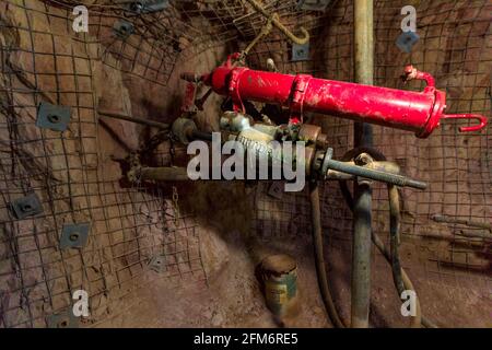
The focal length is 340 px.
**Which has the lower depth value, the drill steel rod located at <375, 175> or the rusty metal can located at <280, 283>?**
drill steel rod

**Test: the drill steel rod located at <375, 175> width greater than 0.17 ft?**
No.

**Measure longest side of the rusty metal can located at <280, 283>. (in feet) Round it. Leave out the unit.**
1

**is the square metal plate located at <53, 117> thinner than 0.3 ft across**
No.

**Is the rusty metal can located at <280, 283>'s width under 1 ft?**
Yes.

